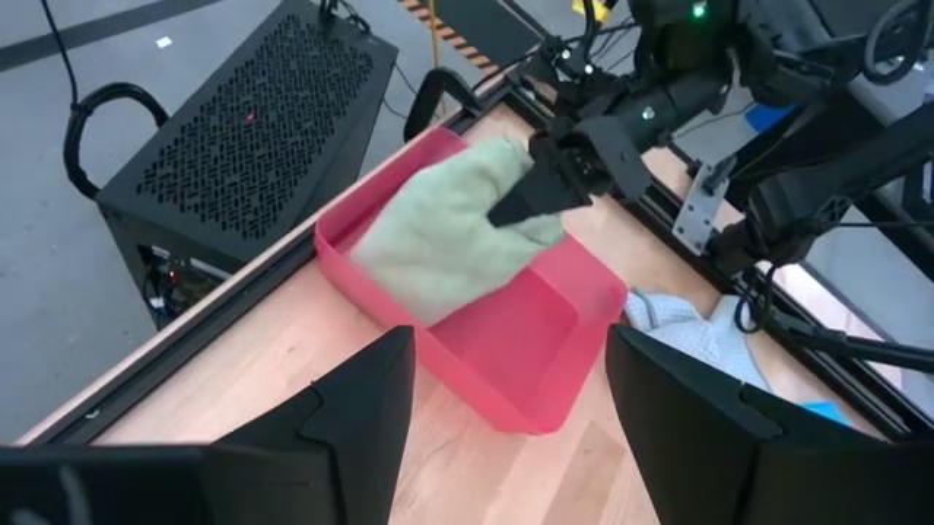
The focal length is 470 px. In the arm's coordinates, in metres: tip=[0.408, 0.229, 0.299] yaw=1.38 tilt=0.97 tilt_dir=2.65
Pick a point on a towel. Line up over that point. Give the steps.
Towel: at (432, 250)
Spot straight below the gripper: (321, 492)
Offset right in the picture: about 0.046 m
Offset up in the picture: about 0.171 m
Picture right, in the arm's axes = (cos(yaw), sin(yaw)) = (cos(1.38), sin(1.38)) = (0.190, 0.982)
Picture up, in the arm's axes = (-sin(yaw), cos(yaw)) = (-0.982, 0.190)
Move = offset right * picture right + offset up * picture up = 0.046 * (0.190, 0.982) + 0.171 * (-0.982, 0.190) = (-0.159, 0.078) m
New position = tip + move = (0.408, 0.229) + (-0.159, 0.078) = (0.249, 0.307) m
Distance to move = sqrt((-0.159)^2 + 0.078^2) = 0.177 m
Lined up before moving (within 0.02 m)? 0.177 >= 0.02, so no
